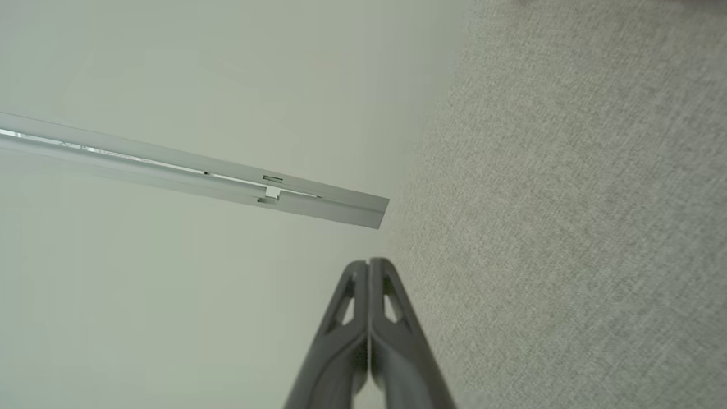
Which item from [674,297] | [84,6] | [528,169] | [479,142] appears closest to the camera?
[674,297]

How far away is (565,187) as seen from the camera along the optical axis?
0.614 feet

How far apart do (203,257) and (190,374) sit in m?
0.345

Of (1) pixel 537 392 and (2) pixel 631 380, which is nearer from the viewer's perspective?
(2) pixel 631 380

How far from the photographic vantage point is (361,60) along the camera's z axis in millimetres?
673

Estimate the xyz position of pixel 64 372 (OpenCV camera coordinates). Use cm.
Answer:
(-69.4, 38.8, 88.0)

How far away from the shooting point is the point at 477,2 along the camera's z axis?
1.095 ft

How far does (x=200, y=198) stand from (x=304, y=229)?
0.203 metres

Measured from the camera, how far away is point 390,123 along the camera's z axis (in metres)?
0.728

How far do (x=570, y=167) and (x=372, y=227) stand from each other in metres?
0.644

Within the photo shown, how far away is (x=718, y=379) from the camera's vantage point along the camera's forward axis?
0.114 metres

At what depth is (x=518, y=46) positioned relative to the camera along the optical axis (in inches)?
10.09

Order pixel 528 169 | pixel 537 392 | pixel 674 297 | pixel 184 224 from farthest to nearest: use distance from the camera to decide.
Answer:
pixel 184 224
pixel 528 169
pixel 537 392
pixel 674 297

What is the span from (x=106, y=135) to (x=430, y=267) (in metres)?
0.638

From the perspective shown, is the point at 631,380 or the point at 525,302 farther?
the point at 525,302

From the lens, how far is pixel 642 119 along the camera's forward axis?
159 millimetres

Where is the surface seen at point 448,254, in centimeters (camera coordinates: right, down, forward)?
(5.7, 3.4, 27.2)

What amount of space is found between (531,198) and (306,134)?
0.557m

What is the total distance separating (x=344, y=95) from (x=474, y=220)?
0.494 metres

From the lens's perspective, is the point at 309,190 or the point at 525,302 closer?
the point at 525,302

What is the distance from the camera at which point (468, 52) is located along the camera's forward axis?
0.324 meters

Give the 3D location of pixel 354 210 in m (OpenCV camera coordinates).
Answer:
(-0.019, 0.014, 0.804)

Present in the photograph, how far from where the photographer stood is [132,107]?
665 millimetres
